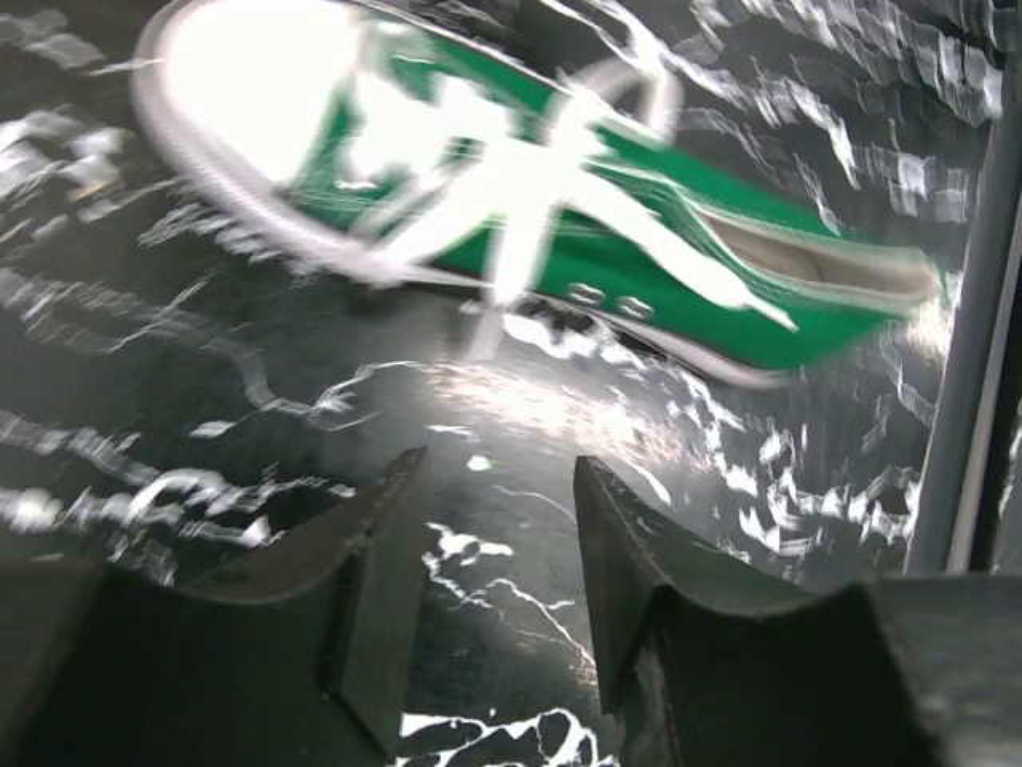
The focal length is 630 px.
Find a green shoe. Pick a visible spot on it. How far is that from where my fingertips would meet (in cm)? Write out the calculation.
Where the fingertips would meet: pixel (505, 470), depth ≈ 14.9 cm
Green shoe: pixel (400, 155), depth ≈ 18.8 cm
Ahead = object depth - fingertip depth = 18.8 - 14.9 = 3.9 cm
Right of the fingertips ≈ -3.2 cm
Down from the fingertips ≈ -9.0 cm
Straight-line distance = √(ahead² + right² + down²) = √(3.9² + (-3.2)² + (-9.0)²) = 10.3 cm
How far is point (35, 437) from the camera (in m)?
0.205
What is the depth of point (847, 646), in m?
0.038
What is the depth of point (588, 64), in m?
0.260
